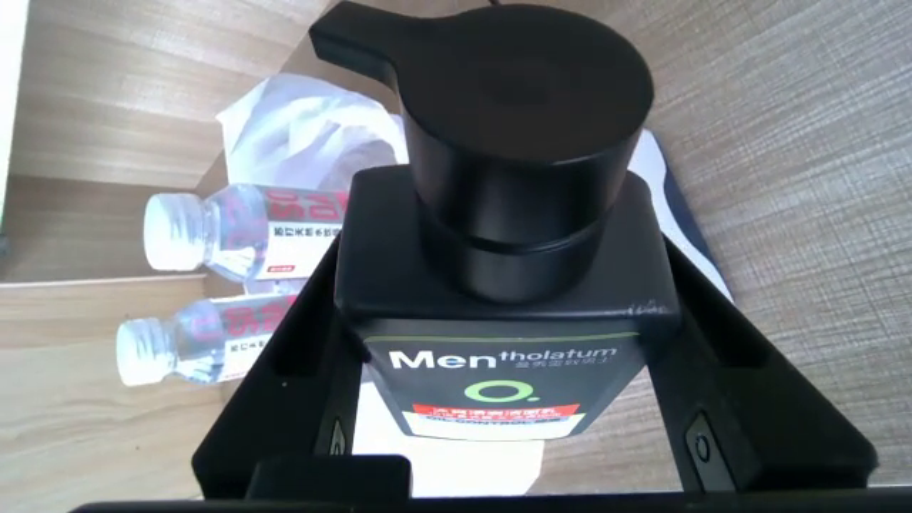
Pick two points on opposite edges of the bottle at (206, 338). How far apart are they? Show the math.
True span ≈ 5.3 cm
Opposite edges: (203, 300), (211, 382)
Span in the image = √((211 − 203)² + (382 − 300)²) = 82 px
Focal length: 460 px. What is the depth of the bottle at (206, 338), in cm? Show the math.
Distance = focal length × true span ÷ span in the image = 460 × 5.3 ÷ 82 = 29.7 cm
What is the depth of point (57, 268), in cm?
55.8
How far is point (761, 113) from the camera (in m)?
0.208
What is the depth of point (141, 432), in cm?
57.7
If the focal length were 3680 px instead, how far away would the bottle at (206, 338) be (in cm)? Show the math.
Distance = focal length × true span ÷ span in the image = 3680 × 5.3 ÷ 82 = 237.9 cm
